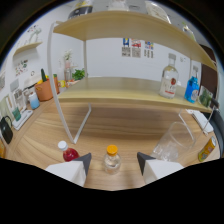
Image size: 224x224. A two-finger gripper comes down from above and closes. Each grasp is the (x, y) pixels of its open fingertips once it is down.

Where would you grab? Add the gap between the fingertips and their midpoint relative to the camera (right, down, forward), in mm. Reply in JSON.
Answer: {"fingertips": [[101, 158], [123, 158]], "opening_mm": 41, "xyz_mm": [0, 86, 146]}

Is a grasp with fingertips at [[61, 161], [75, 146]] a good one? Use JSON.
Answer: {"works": true}

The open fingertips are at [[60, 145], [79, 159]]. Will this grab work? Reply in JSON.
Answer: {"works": true}

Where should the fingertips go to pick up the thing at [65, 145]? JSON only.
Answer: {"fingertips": [[60, 151], [76, 154]]}

